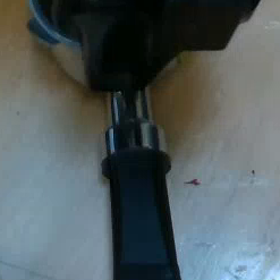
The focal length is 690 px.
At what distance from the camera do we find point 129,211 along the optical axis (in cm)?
24.3

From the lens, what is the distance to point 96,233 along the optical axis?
0.263m

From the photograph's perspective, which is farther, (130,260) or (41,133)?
(41,133)

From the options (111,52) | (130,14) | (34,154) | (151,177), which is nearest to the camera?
(130,14)

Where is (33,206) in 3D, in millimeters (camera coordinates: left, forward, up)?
(41, 269, -26)

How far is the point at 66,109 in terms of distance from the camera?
0.281 meters

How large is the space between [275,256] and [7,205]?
10.5 cm

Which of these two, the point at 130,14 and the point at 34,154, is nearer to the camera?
the point at 130,14

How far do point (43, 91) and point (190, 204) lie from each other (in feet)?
0.250

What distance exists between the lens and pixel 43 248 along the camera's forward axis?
0.263m

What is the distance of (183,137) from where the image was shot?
10.79 inches

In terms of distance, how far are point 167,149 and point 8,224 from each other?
68 mm

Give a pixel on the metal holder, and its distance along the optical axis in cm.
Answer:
(143,227), 24.2 cm

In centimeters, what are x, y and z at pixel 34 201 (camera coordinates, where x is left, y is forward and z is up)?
(4.1, 26.9, -2.4)

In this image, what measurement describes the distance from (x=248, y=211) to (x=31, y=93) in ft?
0.328

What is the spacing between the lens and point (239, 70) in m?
0.282

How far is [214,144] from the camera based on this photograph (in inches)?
10.72

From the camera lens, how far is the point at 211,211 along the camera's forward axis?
10.37 inches
